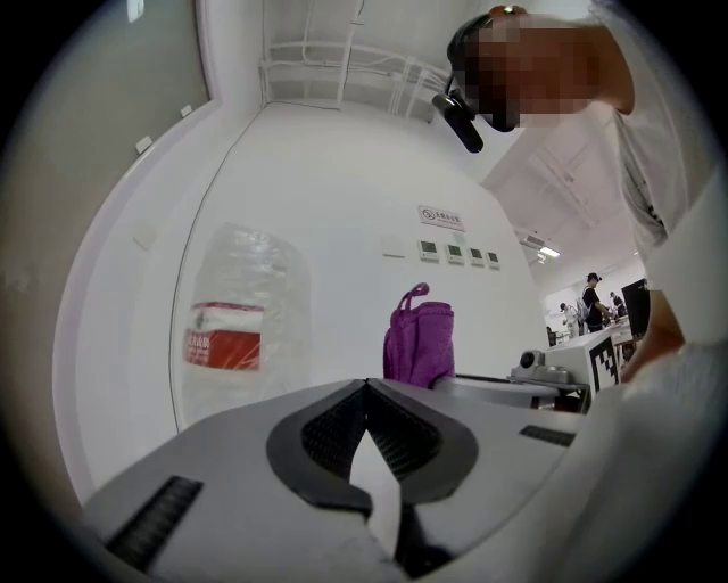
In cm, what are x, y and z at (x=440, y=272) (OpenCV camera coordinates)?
(31.0, -7.9, 65.9)

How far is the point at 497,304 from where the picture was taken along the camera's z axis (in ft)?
2.227

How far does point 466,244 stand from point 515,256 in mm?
434

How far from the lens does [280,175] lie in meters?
0.669

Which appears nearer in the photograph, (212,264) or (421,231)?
(212,264)

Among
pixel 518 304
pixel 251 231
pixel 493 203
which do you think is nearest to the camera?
pixel 251 231

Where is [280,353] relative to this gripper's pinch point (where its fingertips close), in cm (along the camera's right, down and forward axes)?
(-13.7, 4.2, 13.1)

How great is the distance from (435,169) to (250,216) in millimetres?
1131

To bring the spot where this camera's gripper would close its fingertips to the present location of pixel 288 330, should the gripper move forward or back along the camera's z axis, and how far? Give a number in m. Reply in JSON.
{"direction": "forward", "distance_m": 0.155}

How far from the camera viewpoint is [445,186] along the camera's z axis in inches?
35.53

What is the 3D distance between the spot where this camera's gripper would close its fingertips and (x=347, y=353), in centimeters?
40.3

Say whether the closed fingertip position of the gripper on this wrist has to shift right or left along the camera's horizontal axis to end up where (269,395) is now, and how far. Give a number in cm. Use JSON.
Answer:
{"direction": "left", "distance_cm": 14.5}

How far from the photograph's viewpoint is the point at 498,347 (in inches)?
23.94

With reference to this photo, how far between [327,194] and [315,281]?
415mm

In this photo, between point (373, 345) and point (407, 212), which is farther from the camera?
point (407, 212)

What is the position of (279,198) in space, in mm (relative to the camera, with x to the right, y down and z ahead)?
(-354, -389, 620)

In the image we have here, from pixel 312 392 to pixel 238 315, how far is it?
218 millimetres

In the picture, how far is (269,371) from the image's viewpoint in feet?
0.726

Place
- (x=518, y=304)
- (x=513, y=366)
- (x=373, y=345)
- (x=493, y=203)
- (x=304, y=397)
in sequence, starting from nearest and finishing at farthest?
(x=304, y=397) → (x=373, y=345) → (x=513, y=366) → (x=518, y=304) → (x=493, y=203)

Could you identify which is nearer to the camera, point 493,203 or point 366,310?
point 366,310

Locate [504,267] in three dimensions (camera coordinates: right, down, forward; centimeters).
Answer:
(76.2, -13.6, 77.6)

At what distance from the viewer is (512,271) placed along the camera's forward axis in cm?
78.4

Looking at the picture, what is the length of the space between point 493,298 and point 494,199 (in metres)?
0.897

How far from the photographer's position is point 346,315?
52.3cm

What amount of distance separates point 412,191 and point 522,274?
0.808m

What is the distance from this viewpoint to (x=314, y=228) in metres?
0.603

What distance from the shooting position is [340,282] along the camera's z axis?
0.554 m
